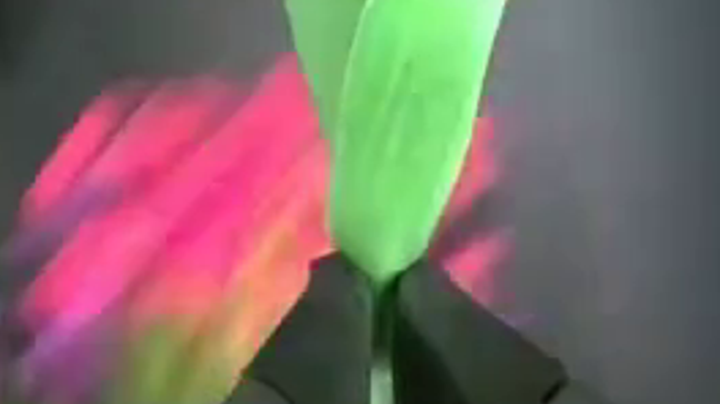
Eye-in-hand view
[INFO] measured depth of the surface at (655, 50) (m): 0.31
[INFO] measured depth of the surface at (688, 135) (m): 0.30
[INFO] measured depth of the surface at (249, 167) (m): 0.33
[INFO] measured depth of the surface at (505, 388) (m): 0.07
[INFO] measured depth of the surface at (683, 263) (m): 0.29
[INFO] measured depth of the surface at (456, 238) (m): 0.30
